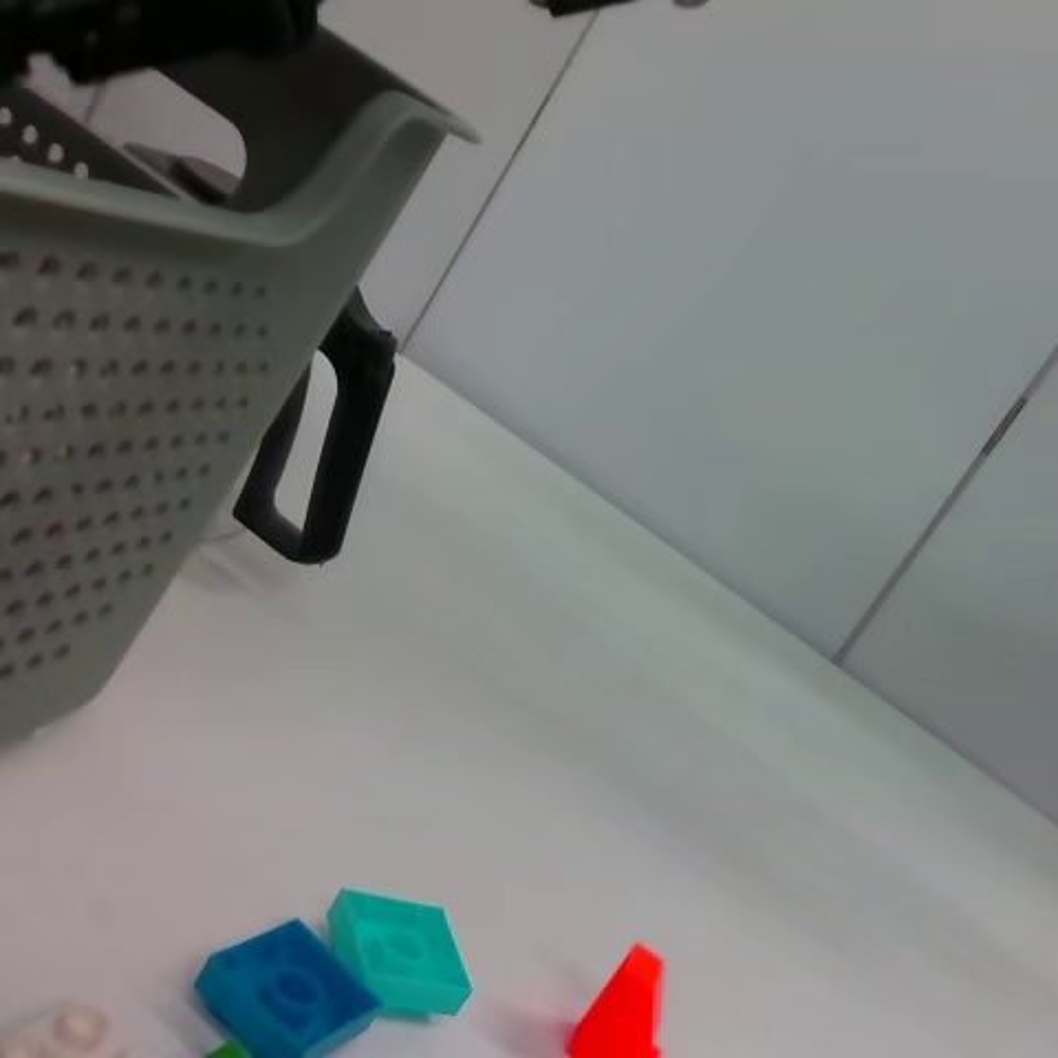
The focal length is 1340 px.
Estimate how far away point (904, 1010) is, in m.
0.514
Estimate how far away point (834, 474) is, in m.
0.911
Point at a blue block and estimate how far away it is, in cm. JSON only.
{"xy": [276, 990], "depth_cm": 31.0}
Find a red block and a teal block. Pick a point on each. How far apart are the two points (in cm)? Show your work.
Red block: pixel (620, 1023), depth ≈ 36.5 cm
Teal block: pixel (400, 948), depth ≈ 34.8 cm
Difference in the image plane ≈ 6.1 cm
Depth difference = 36.5 - 34.8 = 1.7 cm
Distance = sqrt(difference in the image plane^2 + depth difference^2) = sqrt(6.1^2 + 1.7^2) = 6.3 cm
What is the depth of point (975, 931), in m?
0.631
